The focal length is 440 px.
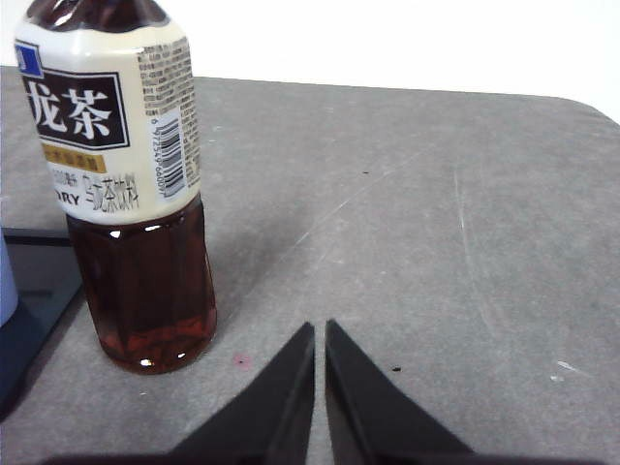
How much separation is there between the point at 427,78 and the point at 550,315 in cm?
48.4

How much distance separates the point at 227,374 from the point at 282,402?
0.569 ft

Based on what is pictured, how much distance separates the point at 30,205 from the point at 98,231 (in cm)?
23.0

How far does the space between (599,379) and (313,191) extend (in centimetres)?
26.0

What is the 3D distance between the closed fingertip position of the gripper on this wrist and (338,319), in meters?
0.158

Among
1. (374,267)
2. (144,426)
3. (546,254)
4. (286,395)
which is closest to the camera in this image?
(286,395)

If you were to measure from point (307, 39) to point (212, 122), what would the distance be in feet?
0.722

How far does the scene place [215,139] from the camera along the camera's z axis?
1.593 ft

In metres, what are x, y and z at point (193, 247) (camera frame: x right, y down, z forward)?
(-0.060, 0.008, 0.211)

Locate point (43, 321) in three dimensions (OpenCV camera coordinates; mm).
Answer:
(-159, 52, 254)

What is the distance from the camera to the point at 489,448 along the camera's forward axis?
215 mm

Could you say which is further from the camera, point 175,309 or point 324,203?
point 324,203

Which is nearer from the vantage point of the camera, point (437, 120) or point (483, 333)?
point (483, 333)

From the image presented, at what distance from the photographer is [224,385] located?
235 mm

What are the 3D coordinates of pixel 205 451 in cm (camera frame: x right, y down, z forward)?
(-1.7, 3.3, 6.6)

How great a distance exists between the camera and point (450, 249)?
0.347 m

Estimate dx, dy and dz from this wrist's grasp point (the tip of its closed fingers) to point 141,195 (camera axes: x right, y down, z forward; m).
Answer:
(-0.072, -0.044, 0.054)

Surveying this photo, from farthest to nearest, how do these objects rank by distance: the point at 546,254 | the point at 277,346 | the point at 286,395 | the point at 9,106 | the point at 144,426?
the point at 9,106 > the point at 546,254 > the point at 277,346 > the point at 144,426 > the point at 286,395

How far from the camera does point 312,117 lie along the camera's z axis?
560mm

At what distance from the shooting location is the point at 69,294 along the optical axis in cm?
27.2

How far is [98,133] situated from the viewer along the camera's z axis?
0.157 metres

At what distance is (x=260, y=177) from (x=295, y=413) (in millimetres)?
353

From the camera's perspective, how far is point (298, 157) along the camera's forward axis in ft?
1.525

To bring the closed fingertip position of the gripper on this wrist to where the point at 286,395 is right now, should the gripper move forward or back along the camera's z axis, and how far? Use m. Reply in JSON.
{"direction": "back", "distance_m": 0.041}

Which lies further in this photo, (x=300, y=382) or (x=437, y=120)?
(x=437, y=120)

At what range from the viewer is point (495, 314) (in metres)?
0.291

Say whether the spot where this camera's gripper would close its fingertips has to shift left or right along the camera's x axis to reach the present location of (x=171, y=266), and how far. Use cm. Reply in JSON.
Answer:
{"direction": "left", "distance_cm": 7.0}
